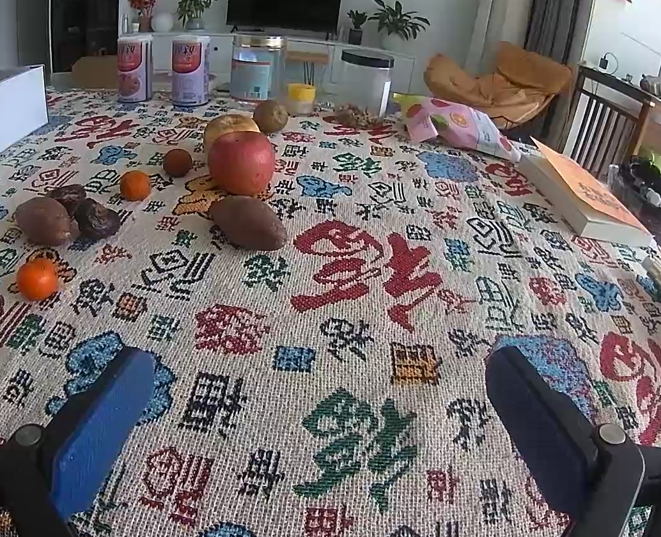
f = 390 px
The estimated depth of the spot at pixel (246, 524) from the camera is 6 in.
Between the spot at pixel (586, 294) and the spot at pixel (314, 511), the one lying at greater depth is the spot at pixel (586, 294).
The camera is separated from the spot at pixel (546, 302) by 12 in.
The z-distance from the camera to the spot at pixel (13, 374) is 7 in.
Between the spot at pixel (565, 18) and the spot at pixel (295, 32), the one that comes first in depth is the spot at pixel (565, 18).
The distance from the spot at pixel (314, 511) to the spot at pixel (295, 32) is 123 in.
